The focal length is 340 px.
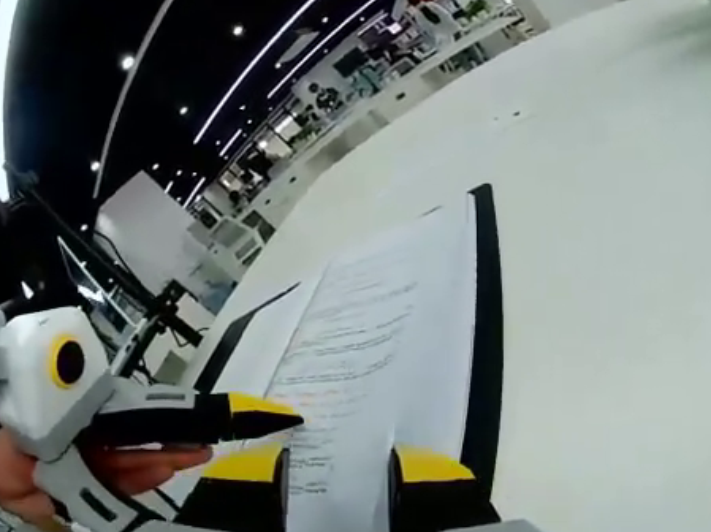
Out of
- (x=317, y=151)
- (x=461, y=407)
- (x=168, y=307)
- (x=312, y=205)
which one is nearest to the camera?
(x=461, y=407)

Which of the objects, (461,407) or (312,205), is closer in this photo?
(461,407)

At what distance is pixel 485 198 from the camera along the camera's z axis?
0.266 m

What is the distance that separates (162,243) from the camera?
404.1 cm

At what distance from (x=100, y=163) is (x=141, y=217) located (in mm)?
1097

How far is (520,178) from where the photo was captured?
25.1 cm

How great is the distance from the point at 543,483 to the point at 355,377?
134 millimetres

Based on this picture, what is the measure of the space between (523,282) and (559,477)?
0.363ft

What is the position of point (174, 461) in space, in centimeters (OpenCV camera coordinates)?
(-11.9, 12.7, 16.9)

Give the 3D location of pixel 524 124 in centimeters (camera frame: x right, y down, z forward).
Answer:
(19.0, -16.3, 31.8)

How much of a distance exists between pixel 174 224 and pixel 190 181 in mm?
1351

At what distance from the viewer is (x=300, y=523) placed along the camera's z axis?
0.133 metres

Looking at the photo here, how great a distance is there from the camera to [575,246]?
0.161 metres

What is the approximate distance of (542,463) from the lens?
0.316 feet

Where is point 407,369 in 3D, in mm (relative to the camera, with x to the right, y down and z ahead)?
(29, 56, 177)

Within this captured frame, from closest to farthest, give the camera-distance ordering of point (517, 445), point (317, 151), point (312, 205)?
point (517, 445)
point (312, 205)
point (317, 151)

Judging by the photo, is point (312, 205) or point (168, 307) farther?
point (312, 205)

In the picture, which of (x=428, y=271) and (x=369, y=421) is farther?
(x=428, y=271)

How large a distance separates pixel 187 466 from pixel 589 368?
0.789ft

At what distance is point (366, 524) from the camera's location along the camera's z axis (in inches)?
4.40

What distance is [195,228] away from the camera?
11.988ft

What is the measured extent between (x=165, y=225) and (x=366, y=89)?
3.857m

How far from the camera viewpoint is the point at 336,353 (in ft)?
0.784
